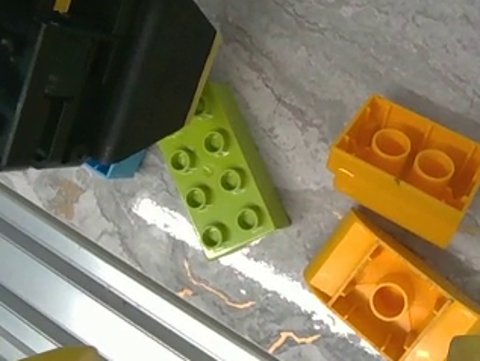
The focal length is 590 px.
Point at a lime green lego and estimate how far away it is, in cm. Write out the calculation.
Position in the image: (220, 173)
Opposite edges: (178, 186), (256, 150)
Span in pixels = √((256 − 178)² + (186 − 150)²) = 86 px
True span ≈ 3.4 cm
Distance from the camera = focal length × true span / span in pixels = 590 × 3.4 / 86 = 23.3 cm
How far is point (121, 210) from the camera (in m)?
0.265
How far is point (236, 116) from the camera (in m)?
0.240
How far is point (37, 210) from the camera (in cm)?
28.1
